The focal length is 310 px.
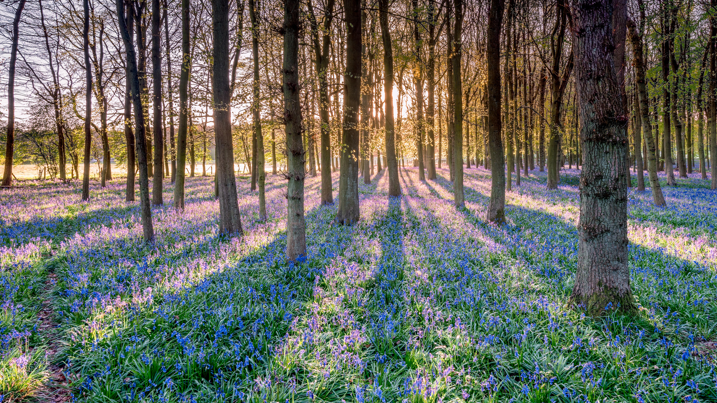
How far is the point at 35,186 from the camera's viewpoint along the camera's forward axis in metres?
26.2

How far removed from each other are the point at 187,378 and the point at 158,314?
4.77 ft

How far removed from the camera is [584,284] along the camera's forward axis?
13.9 ft

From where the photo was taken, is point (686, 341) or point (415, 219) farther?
point (415, 219)

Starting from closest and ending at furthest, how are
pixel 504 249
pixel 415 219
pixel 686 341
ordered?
pixel 686 341, pixel 504 249, pixel 415 219

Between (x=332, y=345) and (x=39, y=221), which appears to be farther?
(x=39, y=221)

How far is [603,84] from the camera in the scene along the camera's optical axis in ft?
13.0

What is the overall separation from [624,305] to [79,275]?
847 centimetres

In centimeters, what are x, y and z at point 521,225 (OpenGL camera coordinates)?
(532, -79, -986)

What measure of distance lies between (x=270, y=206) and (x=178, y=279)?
32.0 ft

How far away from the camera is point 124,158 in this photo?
26376 mm

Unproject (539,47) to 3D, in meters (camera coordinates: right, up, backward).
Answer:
(13.54, 11.36, -23.04)

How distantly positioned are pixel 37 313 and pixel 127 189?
49.9 ft

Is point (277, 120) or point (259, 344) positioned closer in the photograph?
point (259, 344)

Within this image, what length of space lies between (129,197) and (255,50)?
11707 mm

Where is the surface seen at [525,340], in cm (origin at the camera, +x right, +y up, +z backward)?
(192, -160, -342)

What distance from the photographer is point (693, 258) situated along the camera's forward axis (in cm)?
590

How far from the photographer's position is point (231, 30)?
14.7 meters

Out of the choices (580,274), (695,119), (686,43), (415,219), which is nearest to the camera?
(580,274)

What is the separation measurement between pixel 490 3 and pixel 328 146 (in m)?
7.14

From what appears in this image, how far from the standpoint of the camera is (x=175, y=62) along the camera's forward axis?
58.5 ft

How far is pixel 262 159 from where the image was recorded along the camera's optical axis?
37.8 ft

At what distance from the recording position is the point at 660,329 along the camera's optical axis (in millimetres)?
3623
